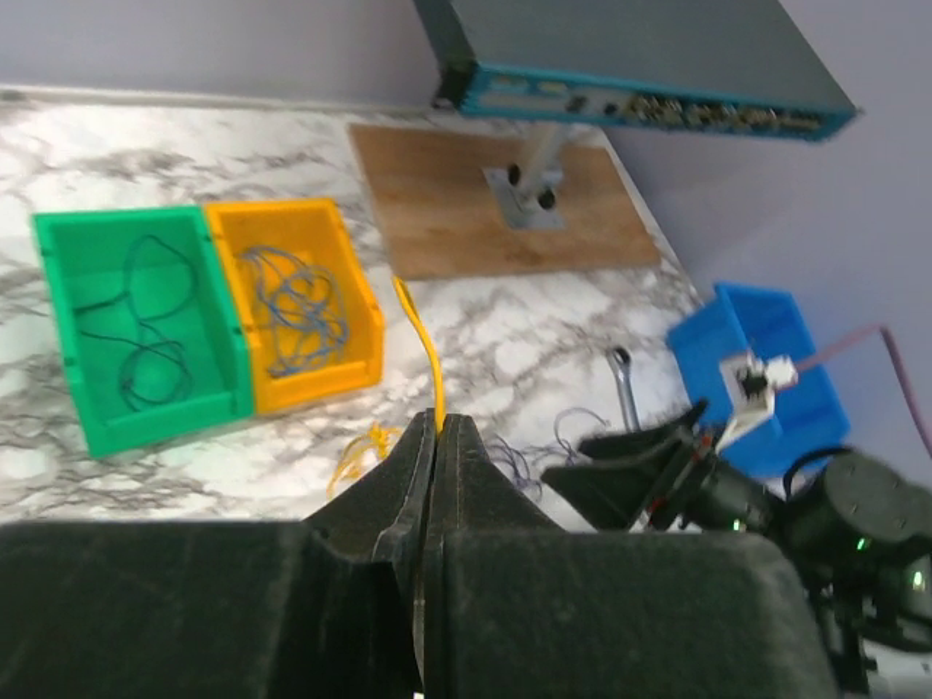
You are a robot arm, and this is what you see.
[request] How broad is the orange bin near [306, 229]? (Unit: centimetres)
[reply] roughly 11.6 cm
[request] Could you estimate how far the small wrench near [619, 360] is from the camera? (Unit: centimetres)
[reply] I'd say 73.6 cm.
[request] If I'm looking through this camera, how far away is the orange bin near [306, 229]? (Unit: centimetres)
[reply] 55.3 cm.
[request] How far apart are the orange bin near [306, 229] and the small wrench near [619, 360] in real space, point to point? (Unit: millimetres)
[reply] Estimated: 417 mm.
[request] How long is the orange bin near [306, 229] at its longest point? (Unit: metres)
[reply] 0.183 m end to end.
